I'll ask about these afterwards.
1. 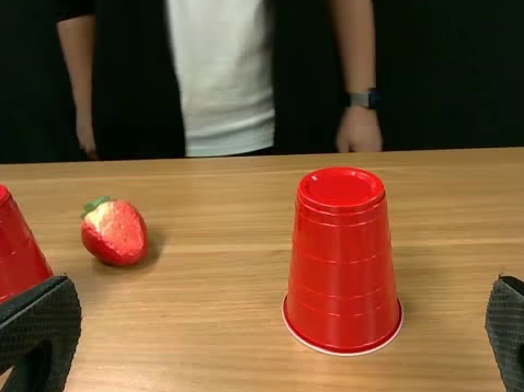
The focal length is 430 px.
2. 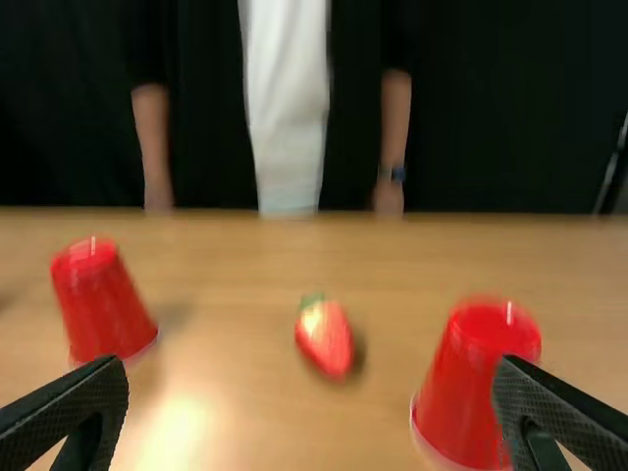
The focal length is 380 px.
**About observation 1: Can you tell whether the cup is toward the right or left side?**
right

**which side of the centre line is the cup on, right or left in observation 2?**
left

